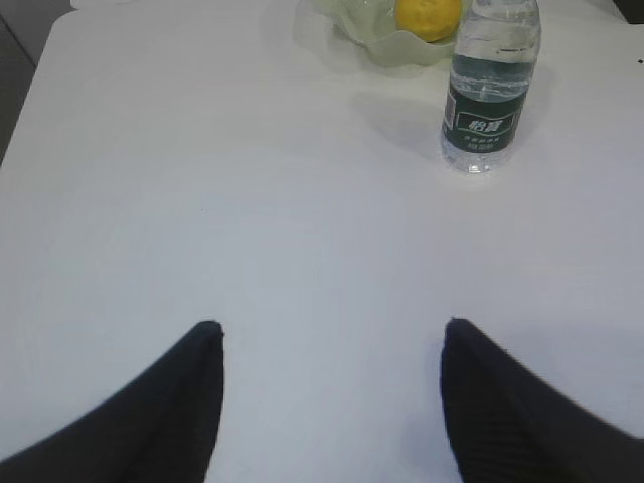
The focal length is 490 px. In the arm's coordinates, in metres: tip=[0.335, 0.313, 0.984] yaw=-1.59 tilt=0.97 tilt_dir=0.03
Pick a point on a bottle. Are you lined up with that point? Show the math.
Bottle: at (499, 30)
Going straight down, the gripper lands at: (348, 482)
Gap right in the image ≈ 0.103 m
Gap up in the image ≈ 0.244 m
Image right, in the arm's axes = (cos(yaw), sin(yaw)) = (cos(-1.59), sin(-1.59)) = (-0.019, -1.000)
Image up, in the arm's axes = (-sin(yaw), cos(yaw)) = (1.000, -0.019)
Move = gap right × image right + gap up × image up = 0.103 × (-0.019, -1.000) + 0.244 × (1.000, -0.019) = (0.242, -0.108) m
Goal = tip + move = (0.335, 0.313) + (0.242, -0.108) = (0.577, 0.205) m
Length of the move = √(0.242² + (-0.108)²) = 0.265 m
Lined up (within 0.02 m)? 0.265 ≥ 0.02, so no
